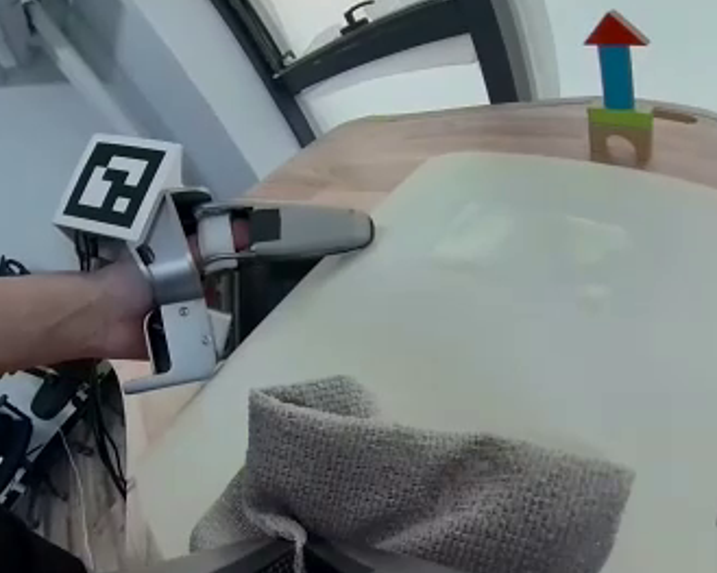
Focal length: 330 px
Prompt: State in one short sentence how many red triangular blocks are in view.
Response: There is one red triangular block.

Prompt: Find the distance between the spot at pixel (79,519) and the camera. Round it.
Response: It's roughly 43 inches from the lens.

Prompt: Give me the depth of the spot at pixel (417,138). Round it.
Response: The spot at pixel (417,138) sits about 21 inches away.

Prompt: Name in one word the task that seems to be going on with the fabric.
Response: Folding

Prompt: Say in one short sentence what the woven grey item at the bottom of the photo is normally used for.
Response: It is normally used for wiping or drying things.

